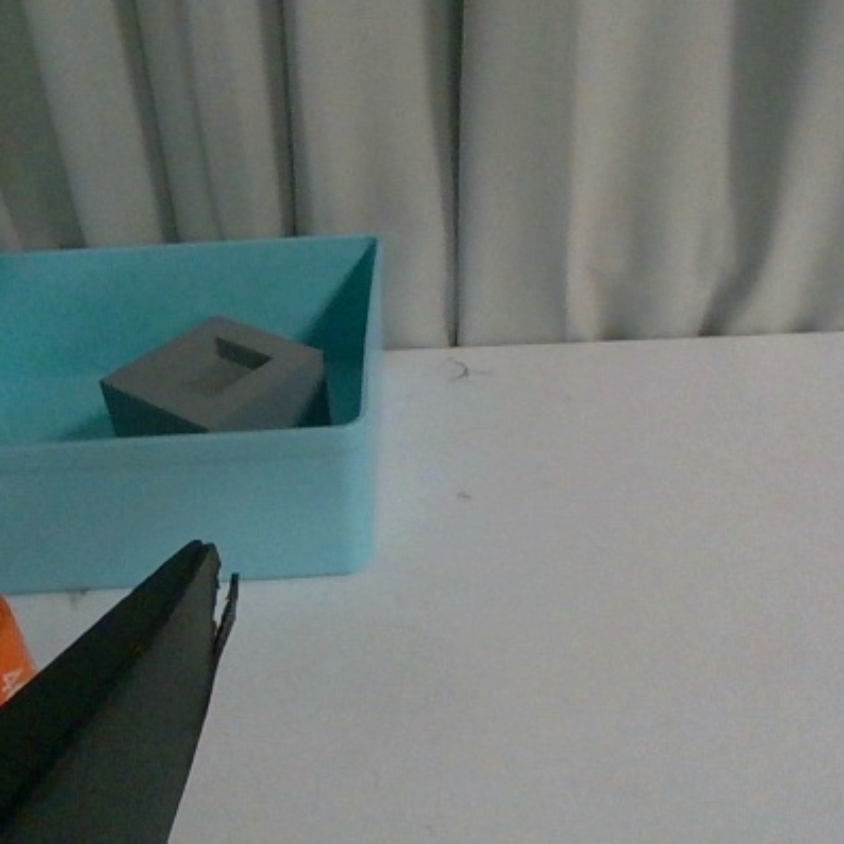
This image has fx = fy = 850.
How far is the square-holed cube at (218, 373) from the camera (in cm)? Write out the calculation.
True size ≈ 12.1 cm
Edge pixels: (102, 380), (323, 368)
Size in the image = √((323 − 102)² + (380 − 368)²) = 221 px
Depth = focal length × true size ÷ size in the image = 850 × 12.1 ÷ 221 = 46.5 cm
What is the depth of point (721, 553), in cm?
46.0
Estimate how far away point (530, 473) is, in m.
0.522
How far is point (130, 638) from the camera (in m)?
0.081
